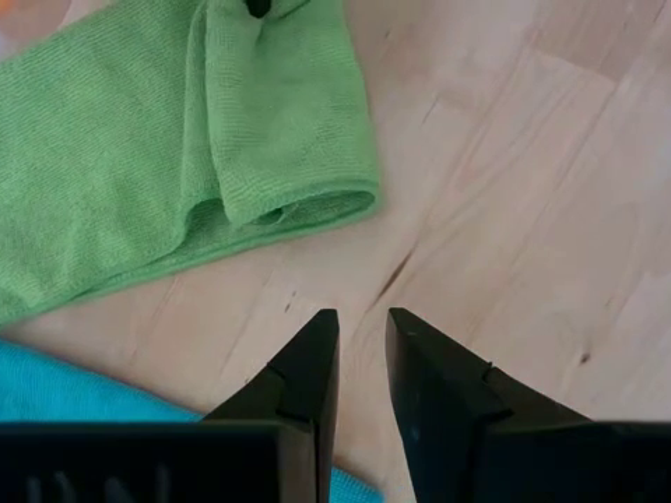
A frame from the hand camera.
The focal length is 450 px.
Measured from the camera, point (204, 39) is 22.5 cm away.
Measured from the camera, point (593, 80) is 21.3 cm away.
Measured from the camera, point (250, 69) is 22.4 cm away.
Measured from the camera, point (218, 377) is 22.9 cm away.
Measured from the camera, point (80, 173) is 24.7 cm away.
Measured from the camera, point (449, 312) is 21.4 cm away.
